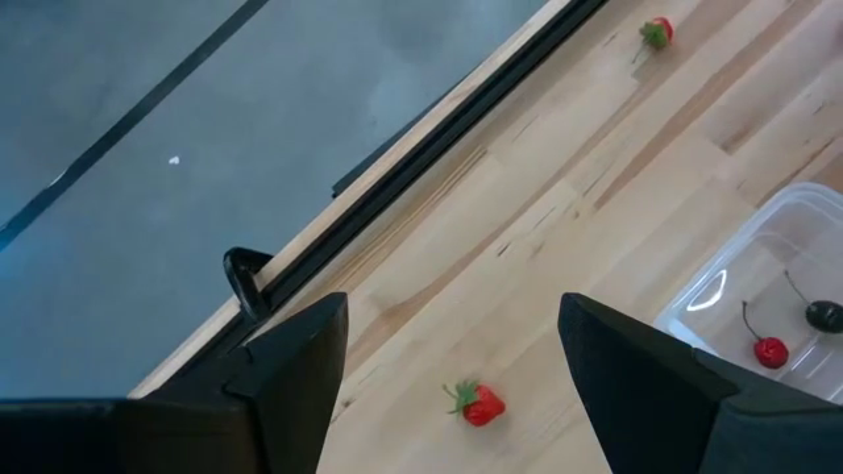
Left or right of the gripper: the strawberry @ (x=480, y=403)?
right
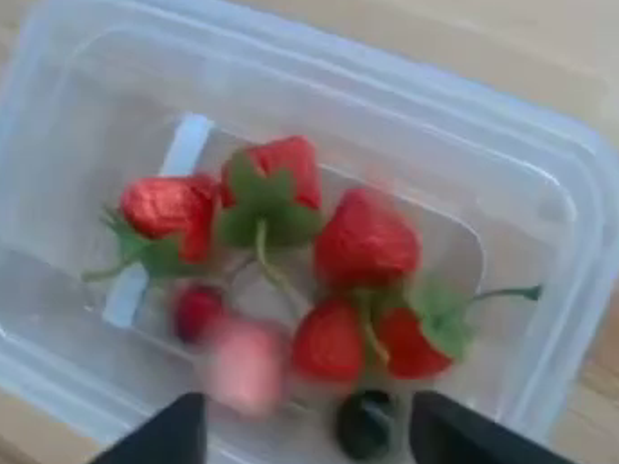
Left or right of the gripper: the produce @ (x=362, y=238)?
right
